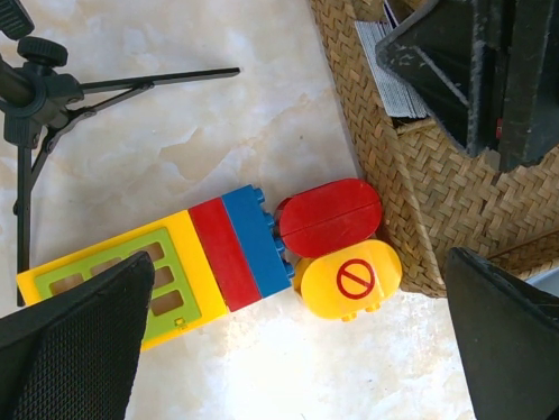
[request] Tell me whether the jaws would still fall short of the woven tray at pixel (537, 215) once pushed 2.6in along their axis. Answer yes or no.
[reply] Yes.
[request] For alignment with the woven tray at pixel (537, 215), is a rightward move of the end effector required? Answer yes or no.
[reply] Yes.
